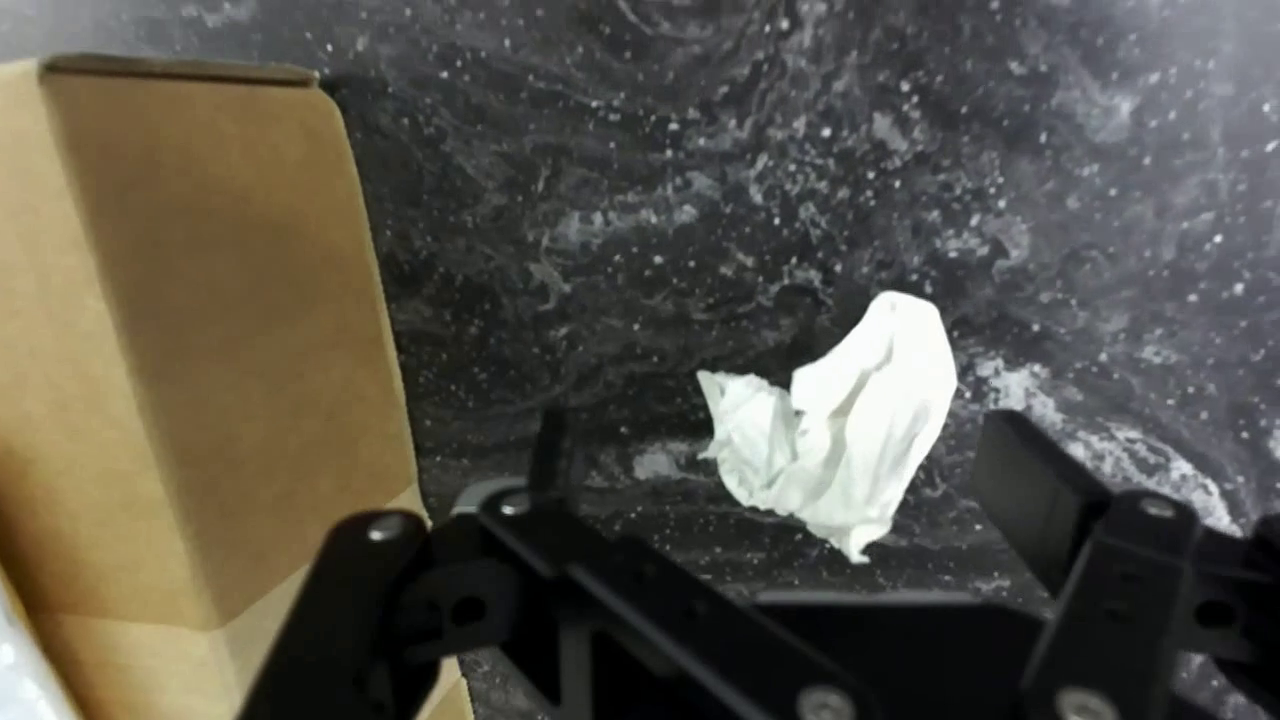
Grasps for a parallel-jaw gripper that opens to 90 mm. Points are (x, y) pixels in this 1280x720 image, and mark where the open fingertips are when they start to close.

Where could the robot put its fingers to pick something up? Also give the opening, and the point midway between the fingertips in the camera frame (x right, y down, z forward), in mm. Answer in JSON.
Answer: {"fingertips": [[775, 313], [910, 529]], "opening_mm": 68, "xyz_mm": [52, 16, 190]}

